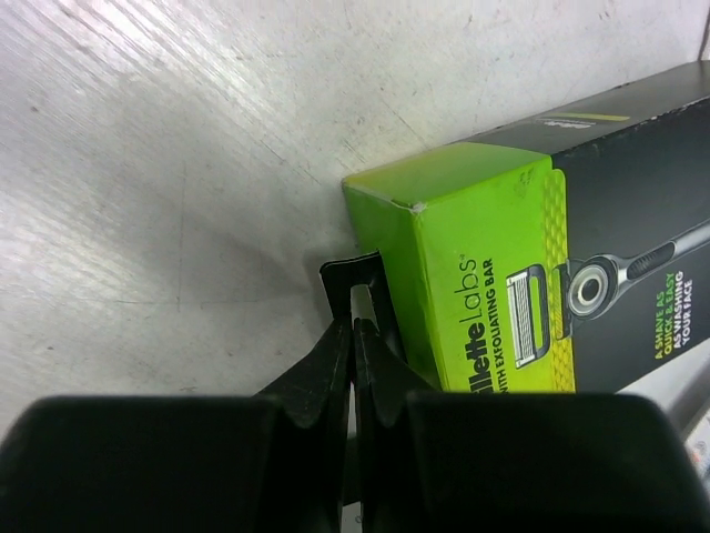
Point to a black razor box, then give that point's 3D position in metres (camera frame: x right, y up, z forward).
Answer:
(620, 212), at (0.085, 0.017, 0.137)

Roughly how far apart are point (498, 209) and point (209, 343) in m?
0.109

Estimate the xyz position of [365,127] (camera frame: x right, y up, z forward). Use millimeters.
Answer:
(5, 49, 156)

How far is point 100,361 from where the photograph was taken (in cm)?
14.6

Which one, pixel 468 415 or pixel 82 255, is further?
pixel 82 255

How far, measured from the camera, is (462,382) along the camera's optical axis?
5.34 inches

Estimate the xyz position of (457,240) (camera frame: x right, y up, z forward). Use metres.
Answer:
(0.028, 0.007, 0.119)

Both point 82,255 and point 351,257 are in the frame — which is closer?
point 82,255

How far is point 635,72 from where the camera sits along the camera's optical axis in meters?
0.194

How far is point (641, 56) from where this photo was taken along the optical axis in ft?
0.631

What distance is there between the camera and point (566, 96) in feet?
0.603

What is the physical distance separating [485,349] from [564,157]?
0.199ft

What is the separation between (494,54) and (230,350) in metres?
0.150

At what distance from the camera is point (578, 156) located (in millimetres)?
125

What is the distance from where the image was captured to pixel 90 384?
0.481 ft

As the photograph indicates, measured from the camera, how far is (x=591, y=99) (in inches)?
7.09

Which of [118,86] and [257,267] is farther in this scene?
[257,267]

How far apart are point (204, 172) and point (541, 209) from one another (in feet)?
0.343
